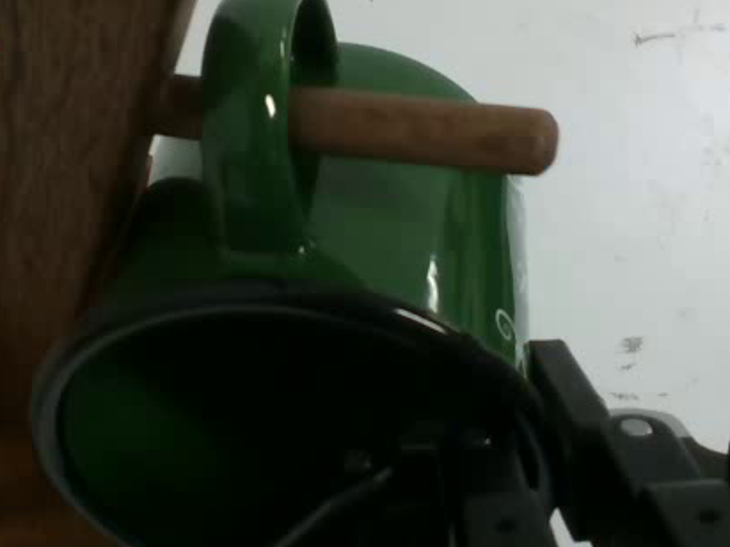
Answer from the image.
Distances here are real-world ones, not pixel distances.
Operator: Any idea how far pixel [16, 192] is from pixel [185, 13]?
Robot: 1.9 in
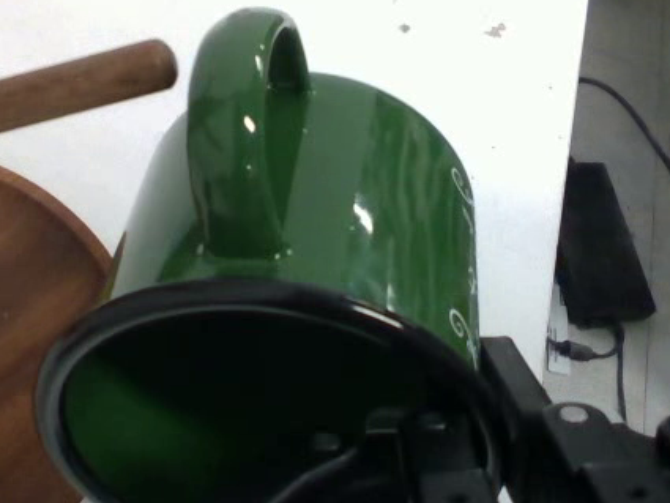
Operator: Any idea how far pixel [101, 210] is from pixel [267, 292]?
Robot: 8.5 in
